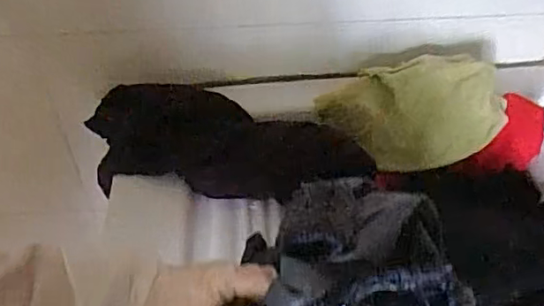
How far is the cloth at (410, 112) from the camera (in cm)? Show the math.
Endpoints: (314, 111), (495, 68)
True size ≈ 19.9 cm
Apparent size = √((495 - 314)² + (111 - 68)²) = 186 px
Focal length ≈ 580 px
Distance = focal length · true size / apparent size = 580 · 19.9 / 186 = 62.1 cm
